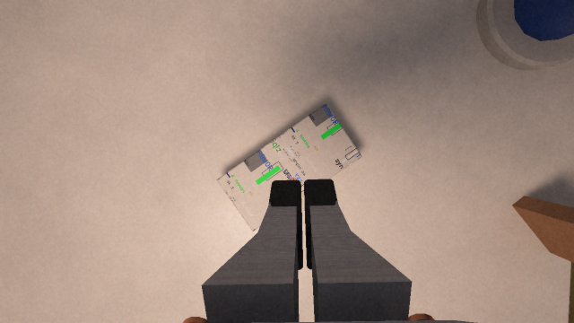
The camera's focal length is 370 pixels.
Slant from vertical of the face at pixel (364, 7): 90 degrees
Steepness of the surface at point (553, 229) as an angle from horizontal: 90 degrees
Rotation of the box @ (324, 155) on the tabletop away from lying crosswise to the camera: 35 degrees
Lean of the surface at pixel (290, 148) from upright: 90 degrees
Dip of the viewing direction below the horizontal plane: 87 degrees
